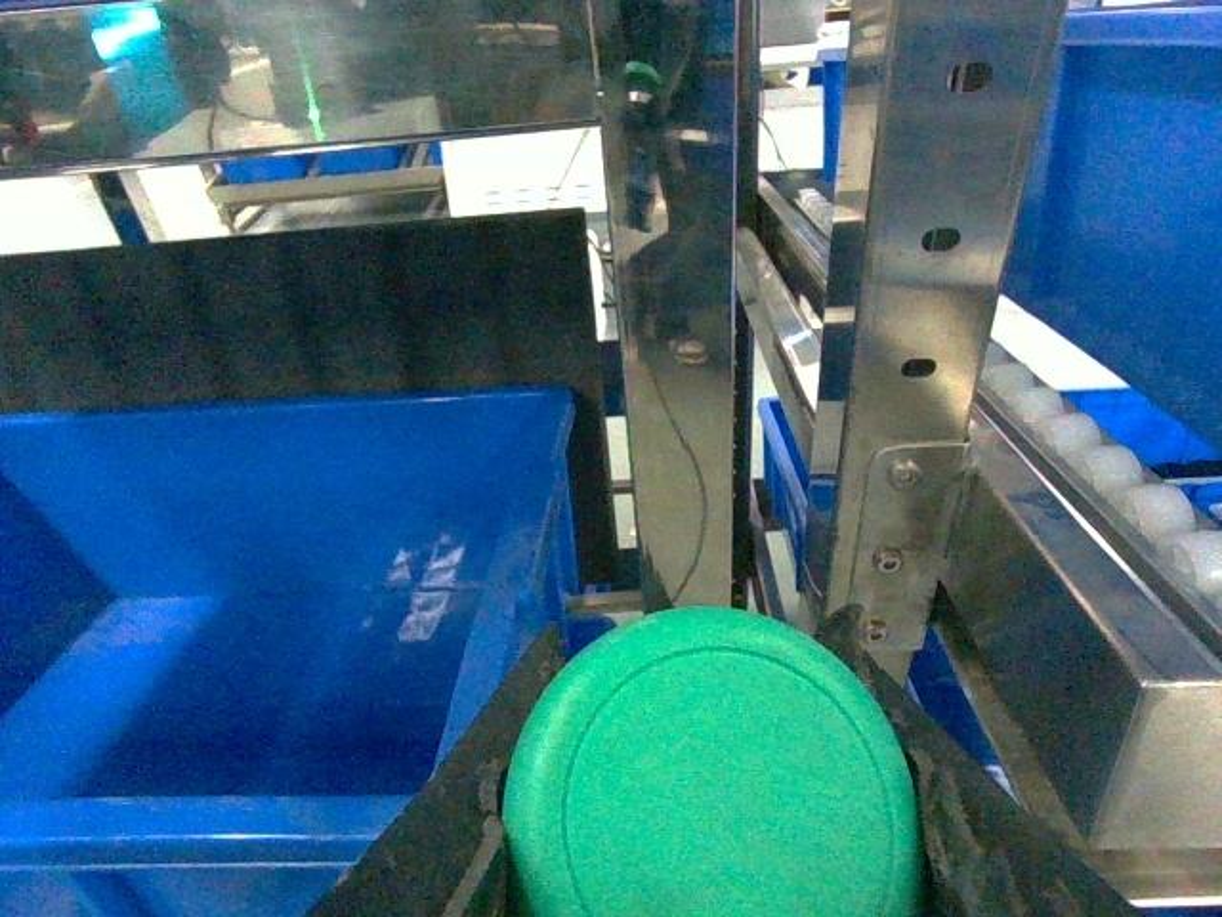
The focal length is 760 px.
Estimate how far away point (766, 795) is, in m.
0.069
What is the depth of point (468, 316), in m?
0.490
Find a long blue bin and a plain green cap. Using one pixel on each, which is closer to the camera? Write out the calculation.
Long blue bin: at (270, 602), depth ≈ 59.5 cm
Plain green cap: at (707, 768), depth ≈ 7.0 cm
Compare the depths: 7.0 < 59.5
Answer: plain green cap
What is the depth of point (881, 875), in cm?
6.7
